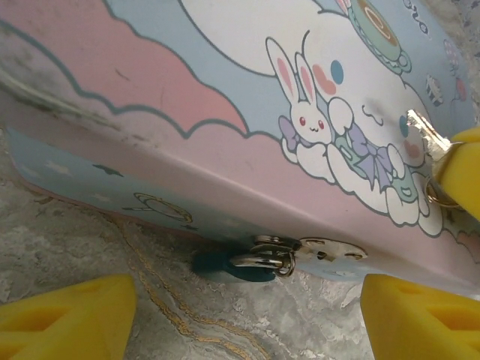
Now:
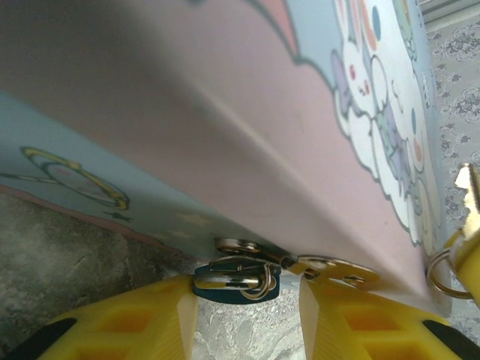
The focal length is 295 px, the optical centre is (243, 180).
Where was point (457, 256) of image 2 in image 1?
[436, 175]
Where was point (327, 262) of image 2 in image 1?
on the gripper
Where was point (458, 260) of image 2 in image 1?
[437, 178]
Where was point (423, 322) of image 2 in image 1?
on the gripper
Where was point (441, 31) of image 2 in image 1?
out of view
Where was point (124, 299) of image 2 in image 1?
on the gripper
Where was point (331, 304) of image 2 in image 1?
on the gripper
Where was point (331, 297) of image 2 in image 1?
on the gripper
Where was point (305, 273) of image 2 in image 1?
on the gripper
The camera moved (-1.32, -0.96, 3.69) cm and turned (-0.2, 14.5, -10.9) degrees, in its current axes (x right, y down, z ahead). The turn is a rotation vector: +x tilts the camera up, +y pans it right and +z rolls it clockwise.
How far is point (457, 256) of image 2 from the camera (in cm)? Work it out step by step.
In image 1: (436, 175)
Lens distortion: small
Without the rotation = (436, 175) rotated by (0.2, -14.5, 10.9) degrees = (341, 200)
Disparity in x = 341 − 457 = -116 px
Pixels from centre = 341 − 243 = 98 px
Depth = (focal length × move right − pixels from centre × move ahead) ÷ disparity = (295 × (-1.32) − 98 × 3.69) ÷ (-116) = (-389.4 − 361.62) ÷ (-116) = -751.02 ÷ (-116) = 6.5 cm
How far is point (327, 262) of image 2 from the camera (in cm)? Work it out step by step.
In image 1: it moves with the camera, so can't triangulate
Estimated depth ≈ 6.0 cm
